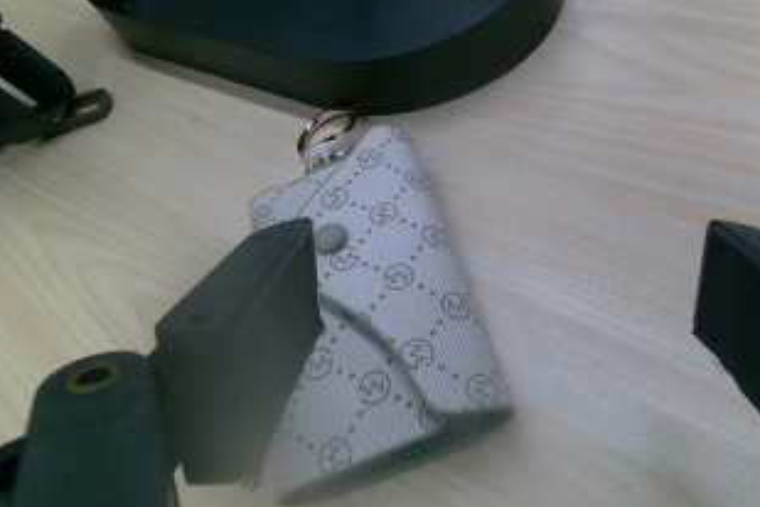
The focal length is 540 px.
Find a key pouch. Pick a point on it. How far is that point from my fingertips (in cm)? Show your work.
Where the fingertips would meet: at (501, 247), depth ~ 11.2 cm
Key pouch: at (399, 397), depth ~ 13.4 cm
Forward = object depth - fingertip depth = 13.4 - 11.2 = 2.2 cm
Right of the fingertips ~ -2.4 cm
Down from the fingertips ~ 3.9 cm
Straight-line distance = sqrt(forward**2 + right**2 + down**2) = sqrt(2.2**2 + (-2.4)**2 + 3.9**2) = 5.1 cm
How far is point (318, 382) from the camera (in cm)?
14.1
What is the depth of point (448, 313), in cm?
14.2
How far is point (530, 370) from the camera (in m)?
0.153
